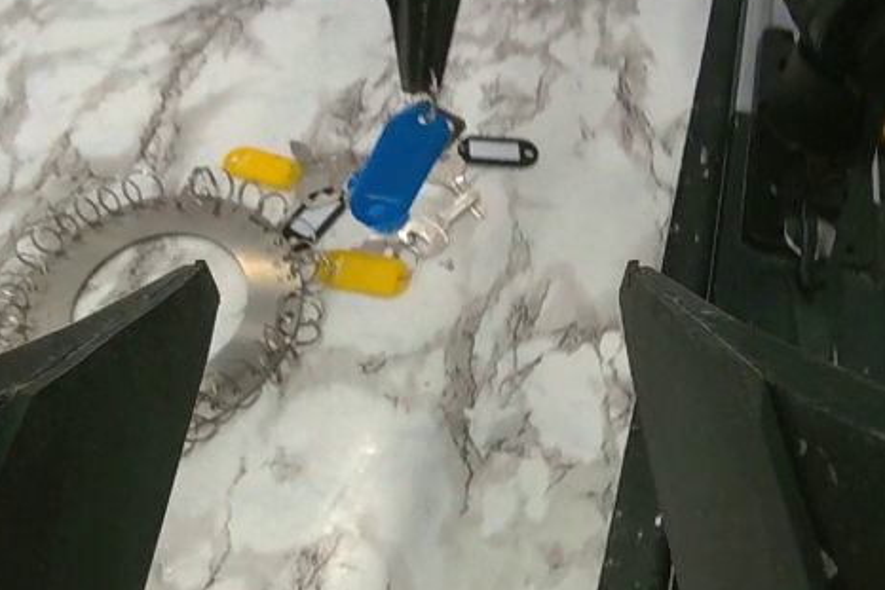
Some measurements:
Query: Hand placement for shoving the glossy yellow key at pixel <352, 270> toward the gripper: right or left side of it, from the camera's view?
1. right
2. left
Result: 2. left
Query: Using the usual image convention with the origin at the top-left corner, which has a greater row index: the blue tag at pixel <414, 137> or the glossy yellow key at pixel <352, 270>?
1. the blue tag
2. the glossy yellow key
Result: 2. the glossy yellow key
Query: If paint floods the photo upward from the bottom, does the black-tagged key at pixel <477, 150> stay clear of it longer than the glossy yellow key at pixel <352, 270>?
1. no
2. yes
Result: 2. yes
